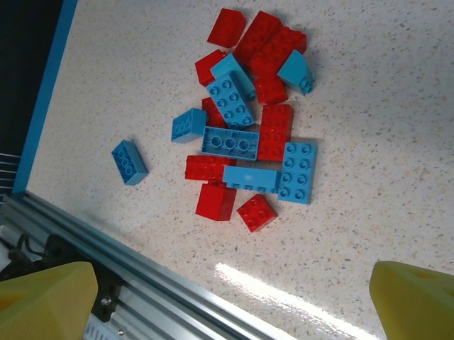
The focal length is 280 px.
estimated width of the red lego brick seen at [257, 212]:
3.4 cm.
